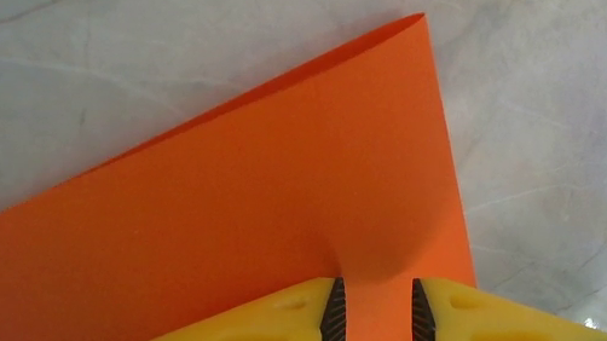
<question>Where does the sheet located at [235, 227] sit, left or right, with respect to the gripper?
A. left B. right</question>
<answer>A.</answer>
